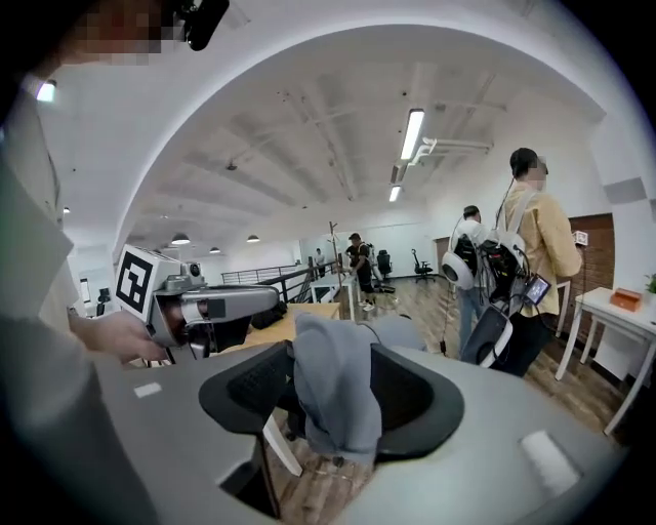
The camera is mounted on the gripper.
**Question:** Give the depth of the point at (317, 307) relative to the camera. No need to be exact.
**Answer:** Approximately 1.5 meters.

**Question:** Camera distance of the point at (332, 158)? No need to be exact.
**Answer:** It's 3.2 meters away.

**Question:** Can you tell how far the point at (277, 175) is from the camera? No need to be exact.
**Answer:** About 4.2 meters.

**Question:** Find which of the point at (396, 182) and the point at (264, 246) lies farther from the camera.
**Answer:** I think the point at (264, 246).

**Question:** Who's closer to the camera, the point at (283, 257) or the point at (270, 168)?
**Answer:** That would be the point at (270, 168).

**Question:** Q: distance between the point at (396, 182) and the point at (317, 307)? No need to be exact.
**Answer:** Straight line: 3.6 meters.

